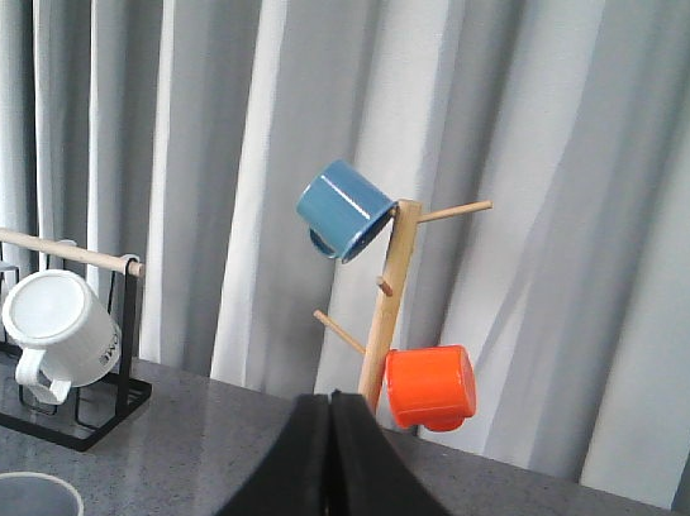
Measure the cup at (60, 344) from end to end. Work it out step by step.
Actual span: about 11.5 cm
Edges: (19, 282), (87, 384)
Span in pixels = sqrt((87 - 19)^2 + (384 - 282)^2) = 123 px
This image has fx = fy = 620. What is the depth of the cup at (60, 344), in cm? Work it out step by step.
Depth = focal length * actual span / span in pixels = 620 * 11.5 / 123 = 58.0 cm
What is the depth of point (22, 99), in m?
0.754
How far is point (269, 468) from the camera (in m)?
0.086
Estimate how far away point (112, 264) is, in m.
0.612
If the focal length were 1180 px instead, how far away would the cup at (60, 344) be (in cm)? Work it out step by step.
Depth = focal length * actual span / span in pixels = 1180 * 11.5 / 123 = 110.3 cm
